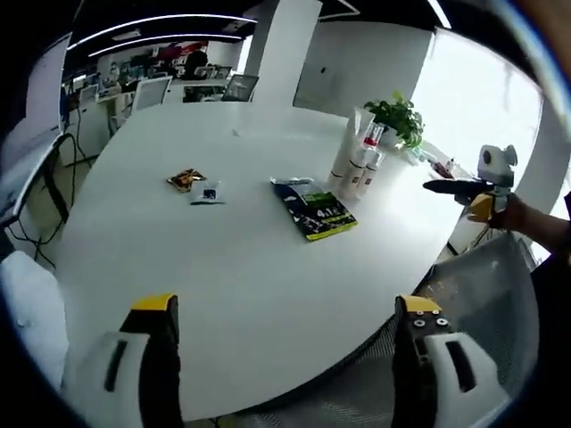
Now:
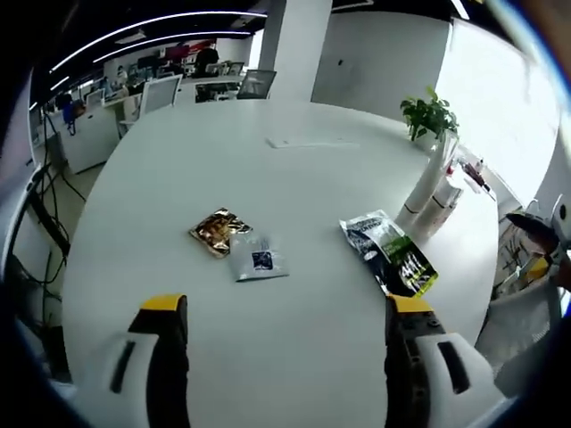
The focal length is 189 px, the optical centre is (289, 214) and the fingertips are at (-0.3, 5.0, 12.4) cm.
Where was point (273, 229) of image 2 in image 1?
[221, 179]
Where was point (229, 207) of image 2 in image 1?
[195, 168]
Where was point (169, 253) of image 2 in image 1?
[150, 190]
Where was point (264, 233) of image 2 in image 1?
[214, 180]
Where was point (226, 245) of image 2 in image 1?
[188, 186]
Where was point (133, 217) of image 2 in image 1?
[128, 173]
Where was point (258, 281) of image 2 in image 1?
[205, 205]
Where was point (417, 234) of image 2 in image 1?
[343, 194]
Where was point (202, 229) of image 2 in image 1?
[175, 178]
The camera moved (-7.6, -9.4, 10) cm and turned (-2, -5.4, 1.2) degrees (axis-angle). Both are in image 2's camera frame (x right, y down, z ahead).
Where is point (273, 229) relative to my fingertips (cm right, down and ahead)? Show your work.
In image 1: (221, 179)
Lens distortion: small
With the camera's turn undone = (221, 179) rotated by (2, 5.4, -1.2) degrees = (239, 174)
Disparity in y = 174 - 229 = -55 px
Pixels from centre = 174 - 214 = -40 px
Depth = (focal length × move down - pixels from centre × move ahead) / disparity = (189 × (-9.4) - (-40) × 10) / (-55) = (-1776.6 - (-400)) / (-55) = -1376.6 / (-55) = 25.0 cm
Right of the camera = (x - centre x) × depth / focal length = (273 - 289) × 25.0 / 189 = -2.1 cm
Down from the camera = (y - centre y) × depth / focal length = (229 - 214) × 25.0 / 189 = 2.0 cm
Offset = (right, down, depth) - fingertips = (-2.1, 2.0, 25.0) - (-0.3, 5.0, 12.4) = (-1.8, -3.0, 12.6) cm
Is that point where the fingertips would close? no
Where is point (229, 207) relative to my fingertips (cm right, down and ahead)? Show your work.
In image 1: (195, 168)
Lens distortion: too large to triangulate
Depth ≈ 26.2 cm
Right of the camera ≈ -8.6 cm
Down from the camera ≈ -0.9 cm
Offset = (right, down, depth) - fingertips = (-8.6, -0.9, 26.2) - (-0.3, 5.0, 12.4) = (-8.3, -5.9, 13.8) cm
Is that point where the fingertips would close? no
